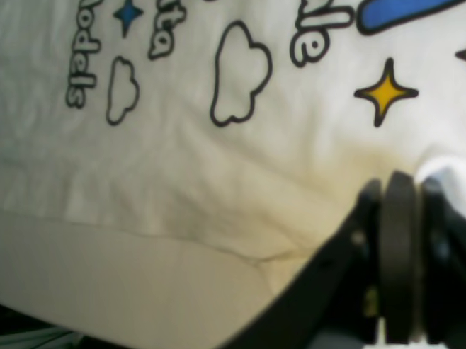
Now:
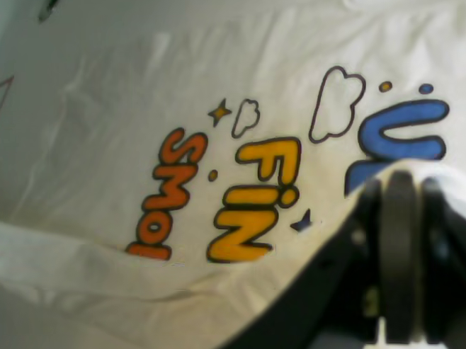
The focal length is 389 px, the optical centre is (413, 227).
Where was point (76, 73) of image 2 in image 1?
out of view
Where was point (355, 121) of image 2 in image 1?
out of view
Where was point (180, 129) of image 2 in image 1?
out of view
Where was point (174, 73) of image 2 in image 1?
out of view
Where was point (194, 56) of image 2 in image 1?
out of view
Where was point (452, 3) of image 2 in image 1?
out of view
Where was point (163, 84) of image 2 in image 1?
out of view
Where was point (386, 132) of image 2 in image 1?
out of view
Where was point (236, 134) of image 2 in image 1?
out of view
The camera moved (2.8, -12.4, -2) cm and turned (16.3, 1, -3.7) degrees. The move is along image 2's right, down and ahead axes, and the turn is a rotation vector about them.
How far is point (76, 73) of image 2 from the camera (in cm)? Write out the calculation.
Match in image 1: out of view, so can't triangulate
Depth ≈ 46.4 cm
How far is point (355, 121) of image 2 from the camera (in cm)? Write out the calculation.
Match in image 1: out of view, so can't triangulate
Depth ≈ 24.4 cm
